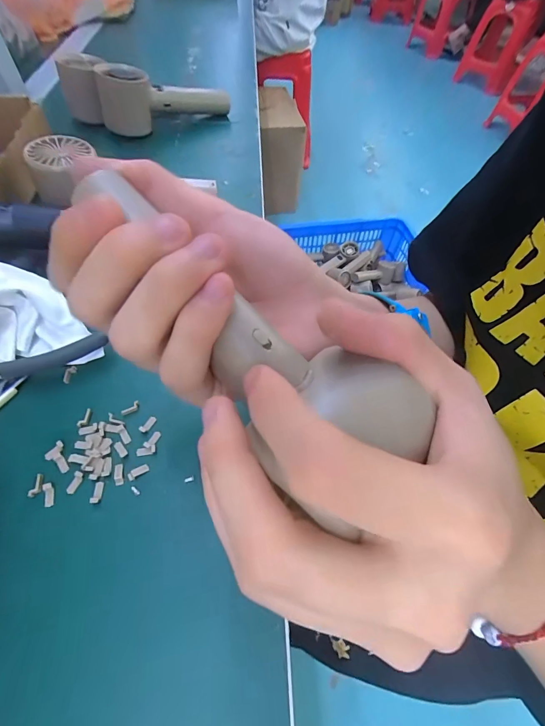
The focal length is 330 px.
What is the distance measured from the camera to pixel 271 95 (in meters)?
1.346

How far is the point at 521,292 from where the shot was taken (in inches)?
8.05

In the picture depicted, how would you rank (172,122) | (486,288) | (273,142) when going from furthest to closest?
(273,142) > (172,122) > (486,288)

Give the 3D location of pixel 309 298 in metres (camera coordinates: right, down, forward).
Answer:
(0.017, -0.030, 0.152)

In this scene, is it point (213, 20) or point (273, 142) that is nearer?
point (213, 20)

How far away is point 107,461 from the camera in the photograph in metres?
0.205

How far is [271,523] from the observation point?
0.261 feet

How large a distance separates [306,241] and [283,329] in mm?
980

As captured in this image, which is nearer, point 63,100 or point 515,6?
point 63,100

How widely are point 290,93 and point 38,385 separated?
1655 mm

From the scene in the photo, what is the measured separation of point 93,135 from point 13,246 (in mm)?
212

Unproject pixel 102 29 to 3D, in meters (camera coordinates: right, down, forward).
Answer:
(-0.327, -0.643, 0.642)

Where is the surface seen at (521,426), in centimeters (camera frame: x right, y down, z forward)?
(17.1, 4.4, 23.0)

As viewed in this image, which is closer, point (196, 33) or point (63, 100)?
point (63, 100)

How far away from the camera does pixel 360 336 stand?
0.110 metres

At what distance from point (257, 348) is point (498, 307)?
0.187 meters

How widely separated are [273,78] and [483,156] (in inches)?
54.74

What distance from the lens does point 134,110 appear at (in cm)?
39.3

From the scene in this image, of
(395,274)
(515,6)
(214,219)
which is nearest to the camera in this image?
(214,219)

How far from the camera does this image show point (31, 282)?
233 millimetres

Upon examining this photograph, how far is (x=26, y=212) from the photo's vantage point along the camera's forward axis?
26.5cm

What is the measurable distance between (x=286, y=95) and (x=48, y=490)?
1685 mm

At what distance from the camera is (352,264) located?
3.267ft
